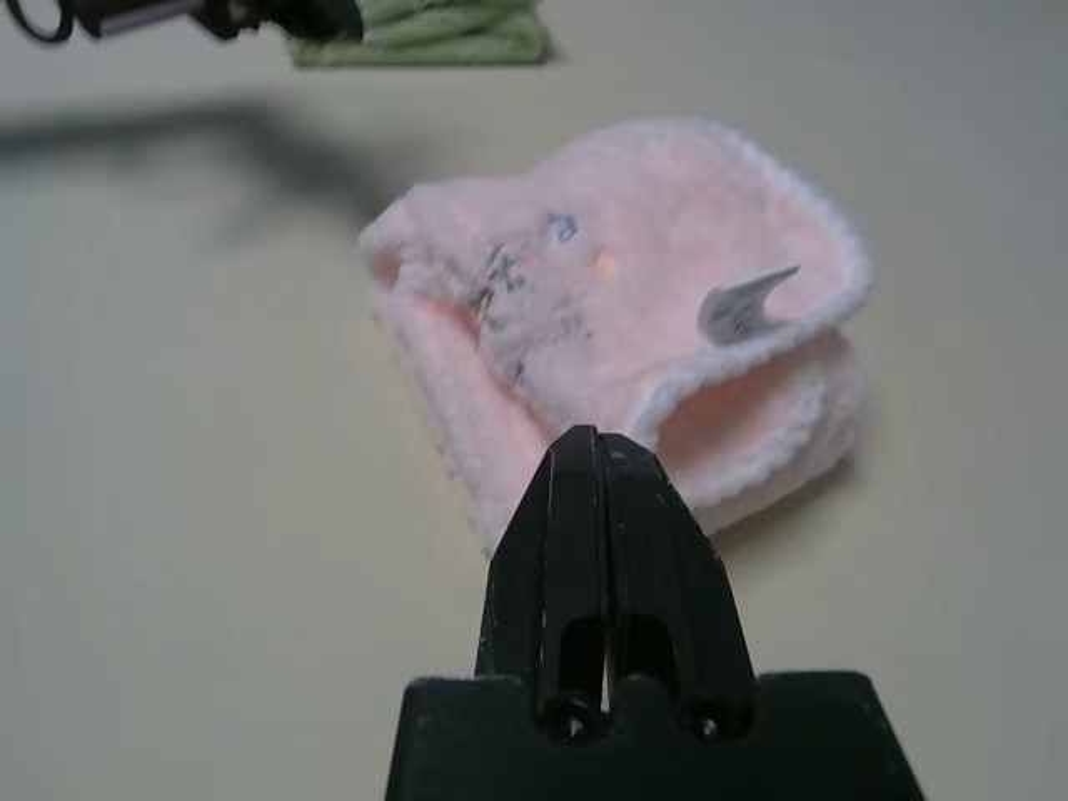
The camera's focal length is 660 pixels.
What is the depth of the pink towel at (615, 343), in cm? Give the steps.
True size ≈ 14.8 cm
Endpoints: (426, 401), (868, 267)
Size in pixels = √((868 − 426)² + (401 − 267)²) = 462 px
Distance = focal length × true size / size in pixels = 660 × 14.8 / 462 = 21.1 cm
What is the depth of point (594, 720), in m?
0.07
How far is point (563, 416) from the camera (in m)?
0.18
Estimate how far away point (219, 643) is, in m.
0.17
